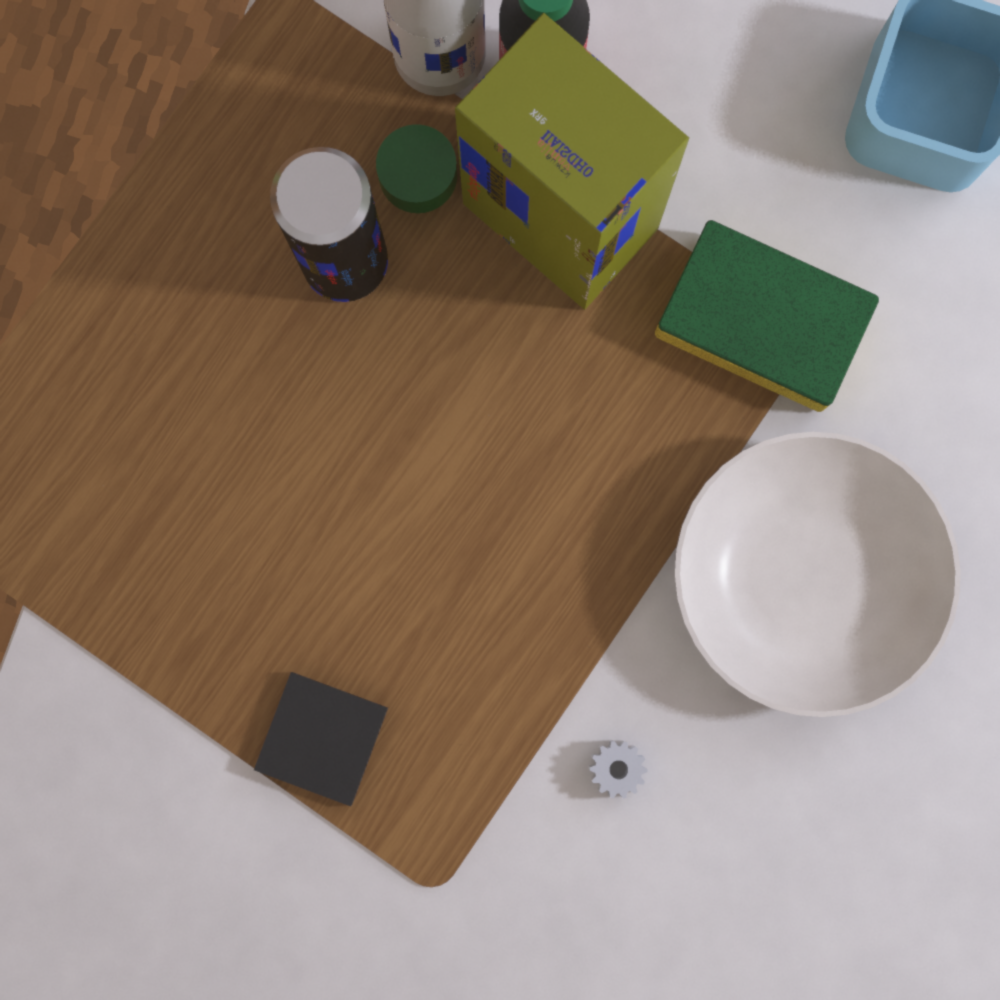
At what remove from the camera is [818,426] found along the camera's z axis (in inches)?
36.89

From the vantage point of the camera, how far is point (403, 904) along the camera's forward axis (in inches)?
35.65

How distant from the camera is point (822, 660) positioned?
91.4 centimetres

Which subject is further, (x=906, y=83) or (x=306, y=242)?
(x=906, y=83)

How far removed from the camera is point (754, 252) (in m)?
0.918

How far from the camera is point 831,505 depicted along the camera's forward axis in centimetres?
92.7

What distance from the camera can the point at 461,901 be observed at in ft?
2.971

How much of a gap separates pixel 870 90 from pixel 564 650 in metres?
0.373

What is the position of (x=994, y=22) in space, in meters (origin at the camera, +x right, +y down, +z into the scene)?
(0.293, -0.283, 0.918)

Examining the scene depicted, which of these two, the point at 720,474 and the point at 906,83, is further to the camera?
the point at 906,83

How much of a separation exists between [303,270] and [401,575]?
18.8cm

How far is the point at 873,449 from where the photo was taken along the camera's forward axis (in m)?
0.898

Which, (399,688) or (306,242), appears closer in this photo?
(306,242)

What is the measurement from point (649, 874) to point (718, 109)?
1.531 feet

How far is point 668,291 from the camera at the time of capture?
37.17 inches

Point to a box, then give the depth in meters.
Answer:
[565, 160], 0.785 meters

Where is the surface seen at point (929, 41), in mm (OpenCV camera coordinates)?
(266, -284, 961)

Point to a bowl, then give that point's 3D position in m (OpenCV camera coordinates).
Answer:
(817,574), at (0.189, 0.044, 0.923)

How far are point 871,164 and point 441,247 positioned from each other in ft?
0.880
